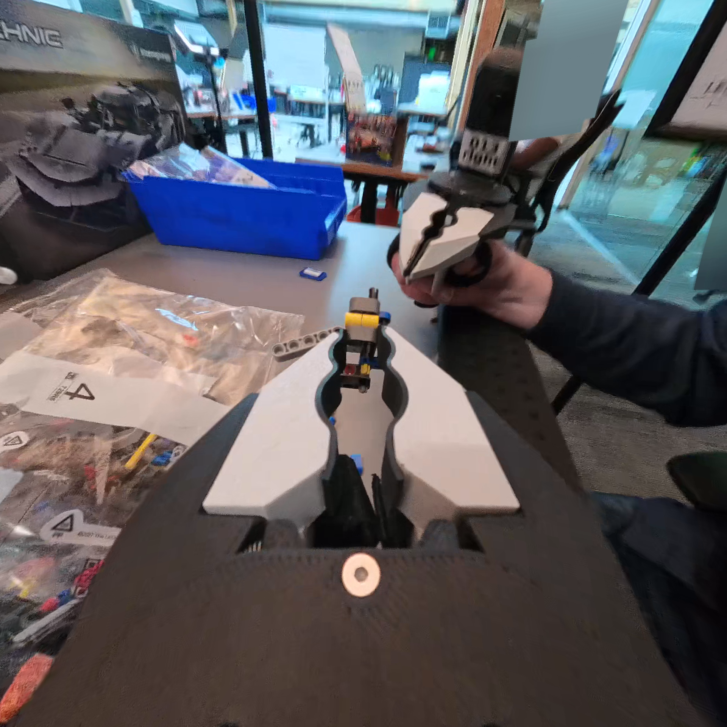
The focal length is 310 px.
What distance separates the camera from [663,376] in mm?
311

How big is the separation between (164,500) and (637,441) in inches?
60.74

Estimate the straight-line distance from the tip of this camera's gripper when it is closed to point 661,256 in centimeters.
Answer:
66.2

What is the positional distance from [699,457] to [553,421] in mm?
276

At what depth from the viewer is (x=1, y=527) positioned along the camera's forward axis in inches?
6.37

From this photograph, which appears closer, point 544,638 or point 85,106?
point 544,638

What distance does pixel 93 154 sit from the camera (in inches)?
16.59

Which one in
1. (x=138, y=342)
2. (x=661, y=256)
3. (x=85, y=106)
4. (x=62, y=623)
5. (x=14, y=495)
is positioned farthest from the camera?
(x=661, y=256)

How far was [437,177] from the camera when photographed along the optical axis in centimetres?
26.7

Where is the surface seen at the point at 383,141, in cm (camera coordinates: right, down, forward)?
(9.2, -103.1, 141.3)

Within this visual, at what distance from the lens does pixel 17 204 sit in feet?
1.17

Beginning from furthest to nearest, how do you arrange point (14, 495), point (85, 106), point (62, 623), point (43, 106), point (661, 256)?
1. point (661, 256)
2. point (85, 106)
3. point (43, 106)
4. point (14, 495)
5. point (62, 623)

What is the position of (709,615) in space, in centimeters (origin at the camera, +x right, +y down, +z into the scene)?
(27.0, 19.7, 23.8)

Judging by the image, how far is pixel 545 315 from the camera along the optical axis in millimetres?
322

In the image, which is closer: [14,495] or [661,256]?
[14,495]

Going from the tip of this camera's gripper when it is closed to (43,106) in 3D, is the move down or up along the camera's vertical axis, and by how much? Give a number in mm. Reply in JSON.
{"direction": "up", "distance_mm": 288}

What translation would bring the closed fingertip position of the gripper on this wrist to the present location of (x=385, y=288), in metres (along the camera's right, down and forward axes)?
(0.031, -0.092, 0.287)

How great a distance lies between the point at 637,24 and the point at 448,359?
4680 millimetres

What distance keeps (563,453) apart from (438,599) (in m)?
0.23

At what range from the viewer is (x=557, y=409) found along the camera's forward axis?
773 mm

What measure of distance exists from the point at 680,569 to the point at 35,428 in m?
0.50

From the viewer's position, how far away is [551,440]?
0.23m

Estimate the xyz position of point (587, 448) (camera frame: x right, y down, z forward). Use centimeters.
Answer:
(81.0, 30.7, 110.5)

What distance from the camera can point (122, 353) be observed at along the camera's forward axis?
26.5 centimetres

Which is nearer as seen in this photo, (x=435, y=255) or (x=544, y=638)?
(x=544, y=638)

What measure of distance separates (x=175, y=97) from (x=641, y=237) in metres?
4.06

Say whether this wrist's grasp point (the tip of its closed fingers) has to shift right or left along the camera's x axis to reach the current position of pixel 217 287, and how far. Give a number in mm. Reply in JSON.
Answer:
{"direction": "left", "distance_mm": 197}
